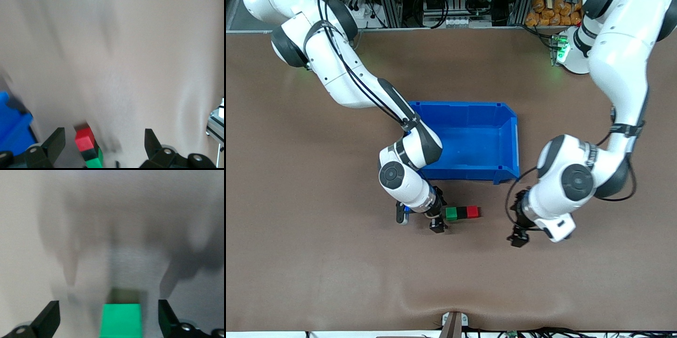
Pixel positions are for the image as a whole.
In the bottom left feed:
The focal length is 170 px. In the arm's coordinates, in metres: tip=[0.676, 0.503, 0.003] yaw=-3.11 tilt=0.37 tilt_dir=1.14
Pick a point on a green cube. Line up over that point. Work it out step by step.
Green cube: at (120, 323)
Where the gripper would land: (108, 302)
Gap right in the picture ≈ 0.015 m
Gap up in the picture ≈ 0.006 m (as if seen from straight overhead; perspective puts the point's pixel below the landing spot)
Picture right, in the arm's axes = (cos(yaw), sin(yaw)) = (cos(-3.11), sin(-3.11)) = (-1.000, -0.032)
Picture up, in the arm's axes = (-sin(yaw), cos(yaw)) = (0.032, -1.000)
Move = gap right × picture right + gap up × picture up = 0.015 × (-1.000, -0.032) + 0.006 × (0.032, -1.000) = (-0.015, -0.006) m
Target = tip + move = (0.676, 0.503) + (-0.015, -0.006) = (0.661, 0.497) m
Length of the move = √((-0.015)² + (-0.006)²) = 0.016 m
Lined up before moving (within 0.02 m)? 0.016 < 0.02, so yes
